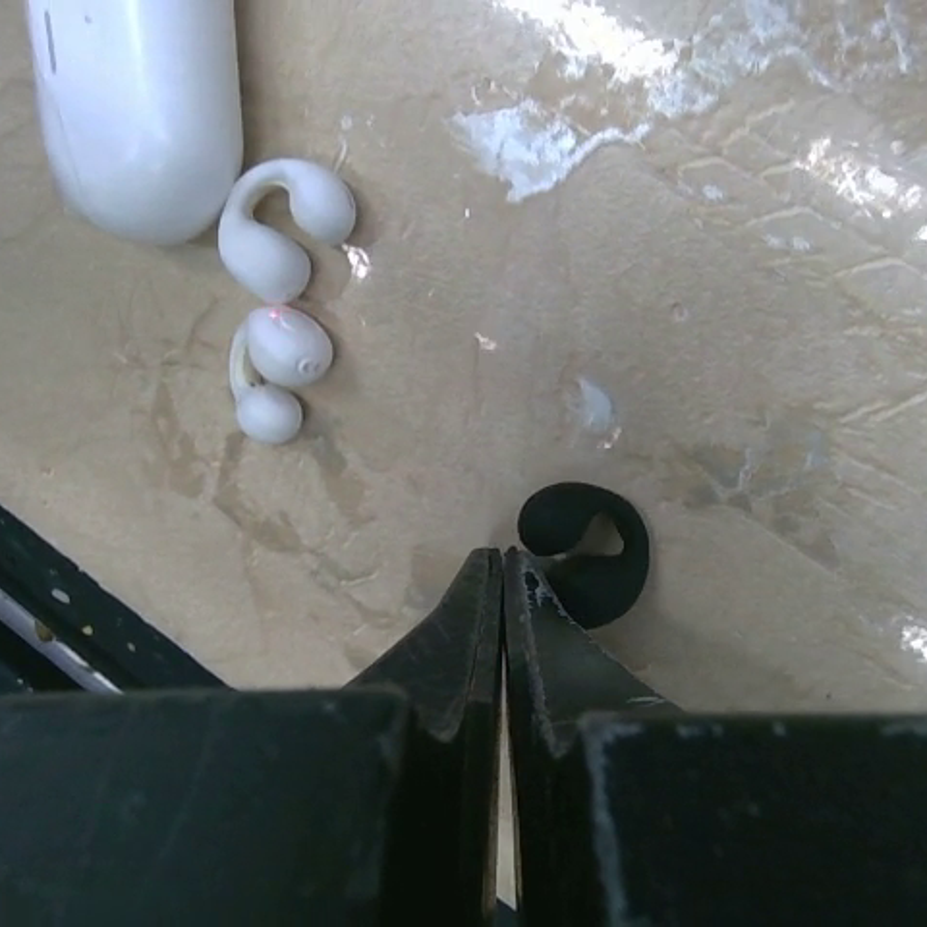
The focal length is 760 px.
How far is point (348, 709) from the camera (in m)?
0.033
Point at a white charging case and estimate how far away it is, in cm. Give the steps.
Position in the image: (138, 76)
Opposite edges: (43, 125), (240, 114)
Span in pixels = sqrt((240 - 43)^2 + (125 - 114)^2) = 197 px
Real span: about 3.6 cm
Distance = focal length * real span / span in pixels = 760 * 3.6 / 197 = 13.9 cm
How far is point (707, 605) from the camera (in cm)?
14.1
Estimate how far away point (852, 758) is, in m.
0.032
